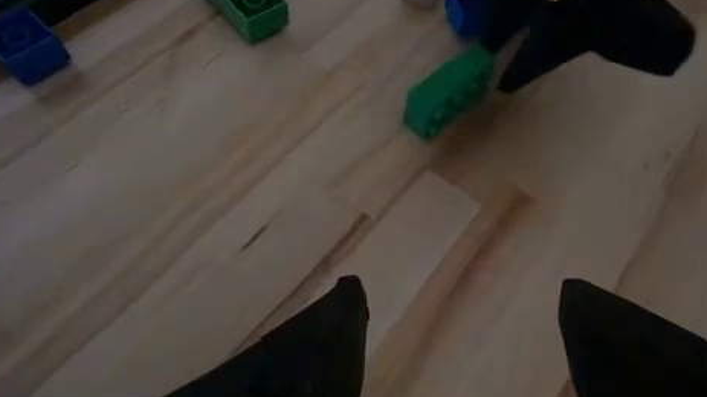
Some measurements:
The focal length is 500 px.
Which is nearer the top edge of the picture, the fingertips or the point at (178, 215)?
The point at (178, 215).
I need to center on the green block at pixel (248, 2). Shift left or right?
Left.
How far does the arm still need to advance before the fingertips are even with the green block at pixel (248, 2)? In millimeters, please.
260 millimeters.
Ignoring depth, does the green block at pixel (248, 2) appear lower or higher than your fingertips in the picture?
Higher.
